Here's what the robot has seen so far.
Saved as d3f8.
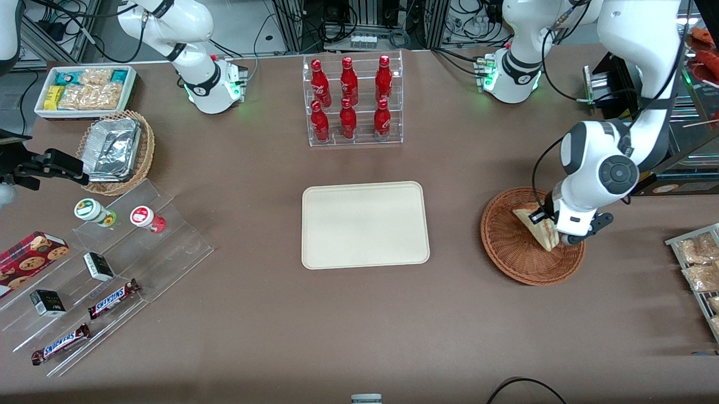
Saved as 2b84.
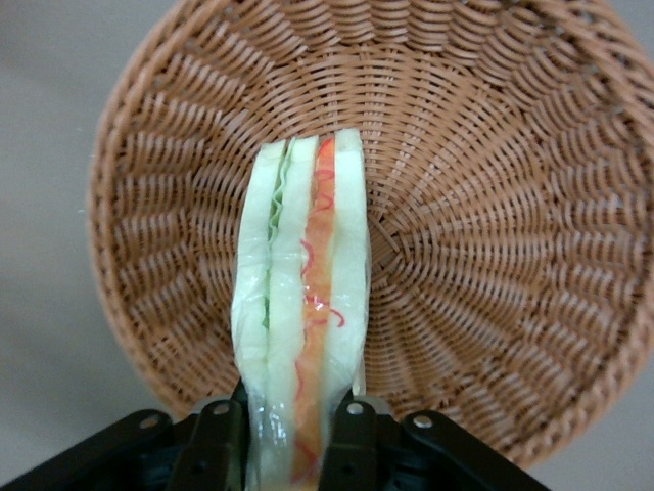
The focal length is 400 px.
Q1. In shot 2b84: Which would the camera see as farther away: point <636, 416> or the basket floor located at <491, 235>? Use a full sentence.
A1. Of point <636, 416> and the basket floor located at <491, 235>, the more distant from the viewpoint is point <636, 416>.

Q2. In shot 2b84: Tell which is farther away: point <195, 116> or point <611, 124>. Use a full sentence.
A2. From the camera's viewpoint, the farther of point <195, 116> and point <611, 124> is point <195, 116>.

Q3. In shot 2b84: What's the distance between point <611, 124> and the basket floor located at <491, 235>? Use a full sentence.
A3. Going straight from point <611, 124> to the basket floor located at <491, 235> covers 77 mm.

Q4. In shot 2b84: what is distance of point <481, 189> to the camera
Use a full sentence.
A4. Looking through the camera, point <481, 189> is about 219 mm away.

